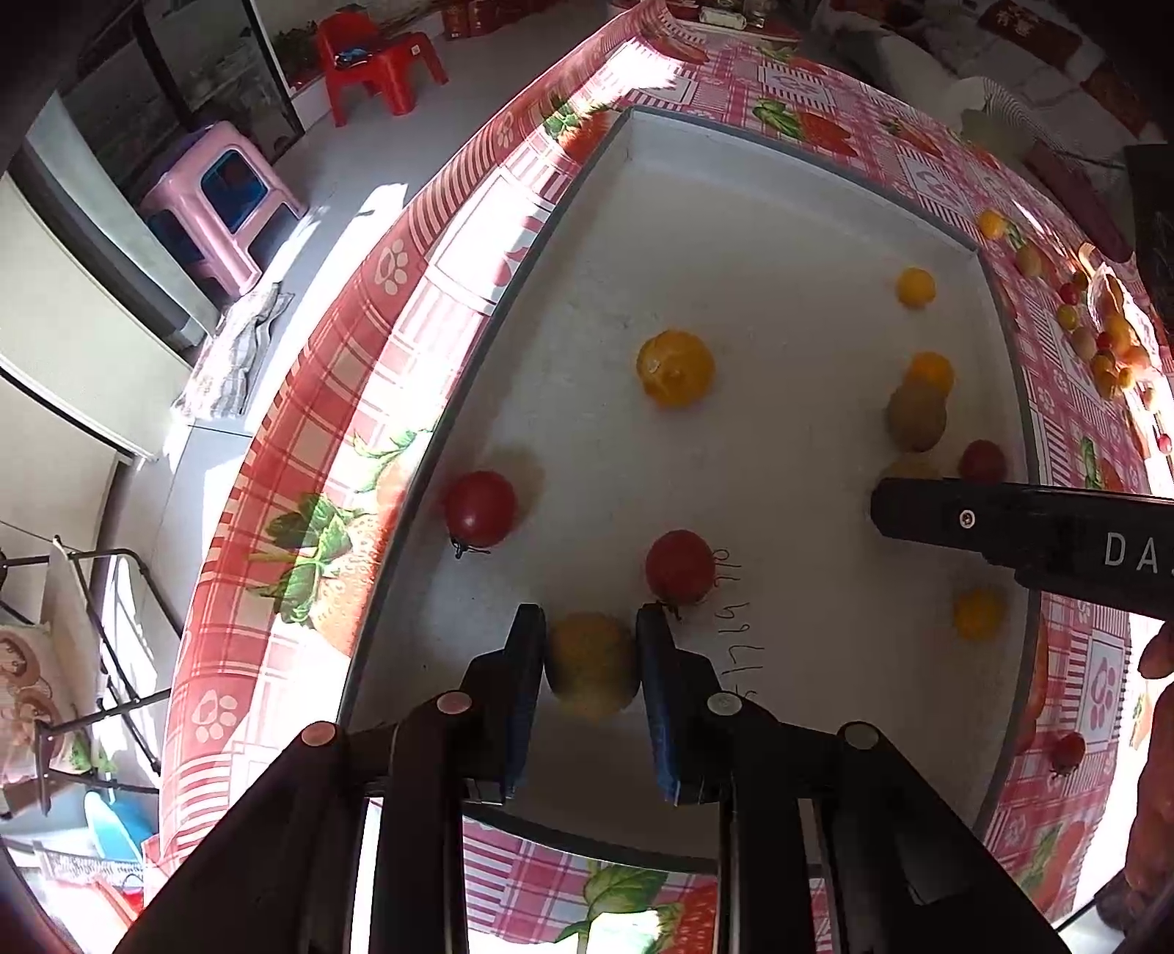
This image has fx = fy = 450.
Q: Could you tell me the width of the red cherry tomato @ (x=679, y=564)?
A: about 2.0 cm
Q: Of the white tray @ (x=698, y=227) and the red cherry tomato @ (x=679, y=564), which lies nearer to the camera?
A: the red cherry tomato
